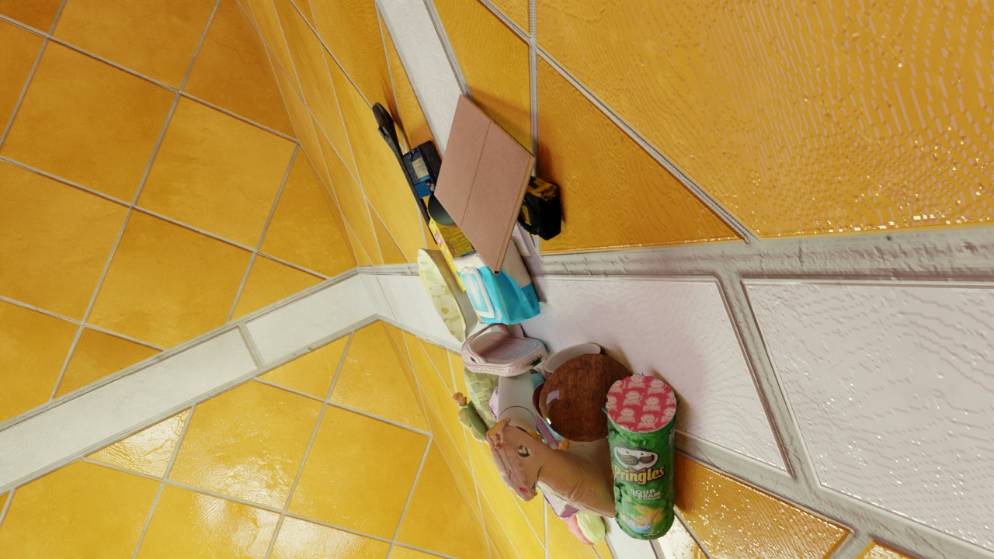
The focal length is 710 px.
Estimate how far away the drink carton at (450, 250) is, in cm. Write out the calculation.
Opposite edges: (428, 224), (464, 290)
Actual size ~ 12.7 cm
Apparent size = sqrt((464 - 428)**2 + (290 - 224)**2) = 75 px
Depth = focal length * actual size / apparent size = 710 * 12.7 / 75 = 120.2 cm
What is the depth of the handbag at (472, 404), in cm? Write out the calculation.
Opposite edges: (483, 373), (479, 441)
Actual size ~ 12.4 cm
Apparent size = sqrt((483 - 479)**2 + (441 - 373)**2) = 68 px
Depth = focal length * actual size / apparent size = 710 * 12.4 / 68 = 129.5 cm
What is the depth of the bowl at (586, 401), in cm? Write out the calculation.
Opposite edges: (603, 353), (569, 440)
Actual size ~ 10.5 cm
Apparent size = sqrt((603 - 569)**2 + (440 - 353)**2) = 93 px
Depth = focal length * actual size / apparent size = 710 * 10.5 / 93 = 80.2 cm
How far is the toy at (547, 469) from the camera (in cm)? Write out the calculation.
Opposite edges: (492, 455), (613, 478)
Actual size ~ 14.9 cm
Apparent size = sqrt((613 - 492)**2 + (478 - 455)**2) = 123 px
Depth = focal length * actual size / apparent size = 710 * 14.9 / 123 = 86.0 cm
